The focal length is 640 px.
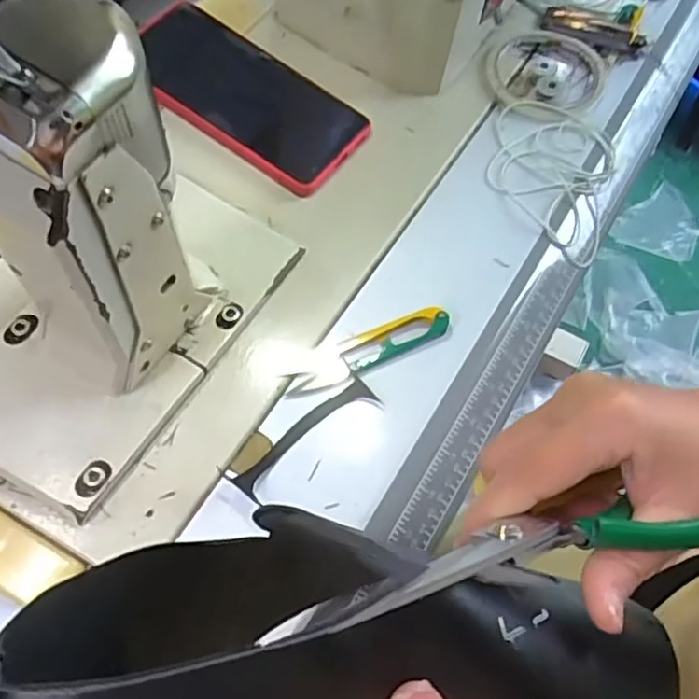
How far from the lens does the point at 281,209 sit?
1.372 feet

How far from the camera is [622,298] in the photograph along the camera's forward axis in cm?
128.3

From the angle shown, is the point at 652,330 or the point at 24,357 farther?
the point at 652,330

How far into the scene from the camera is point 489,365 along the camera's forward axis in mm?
380

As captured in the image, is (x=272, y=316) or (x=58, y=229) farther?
(x=272, y=316)

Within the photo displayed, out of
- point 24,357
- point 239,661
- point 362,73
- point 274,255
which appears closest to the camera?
point 239,661

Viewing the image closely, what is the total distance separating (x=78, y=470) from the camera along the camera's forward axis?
1.090ft

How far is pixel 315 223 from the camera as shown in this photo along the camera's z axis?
41.4cm

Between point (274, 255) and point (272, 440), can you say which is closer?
point (272, 440)

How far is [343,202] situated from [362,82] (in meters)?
0.108

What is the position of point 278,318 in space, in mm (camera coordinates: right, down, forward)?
(-41, -18, 389)

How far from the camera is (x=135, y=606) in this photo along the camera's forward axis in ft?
0.706

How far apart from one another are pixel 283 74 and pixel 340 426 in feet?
0.874

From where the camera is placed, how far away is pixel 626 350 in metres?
1.229

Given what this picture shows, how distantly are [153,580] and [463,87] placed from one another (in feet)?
1.330

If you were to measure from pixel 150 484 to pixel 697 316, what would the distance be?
4.048ft

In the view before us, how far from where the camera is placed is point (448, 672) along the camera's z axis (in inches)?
6.77

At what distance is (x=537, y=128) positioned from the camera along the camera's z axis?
461 mm

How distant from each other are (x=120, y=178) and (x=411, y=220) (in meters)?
0.224

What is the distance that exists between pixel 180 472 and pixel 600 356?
3.461ft

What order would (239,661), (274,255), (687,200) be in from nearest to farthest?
1. (239,661)
2. (274,255)
3. (687,200)

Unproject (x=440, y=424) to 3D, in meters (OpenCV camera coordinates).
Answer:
(0.052, 0.043, 0.359)

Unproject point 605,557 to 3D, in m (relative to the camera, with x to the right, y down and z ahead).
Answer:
(0.084, 0.068, 0.200)
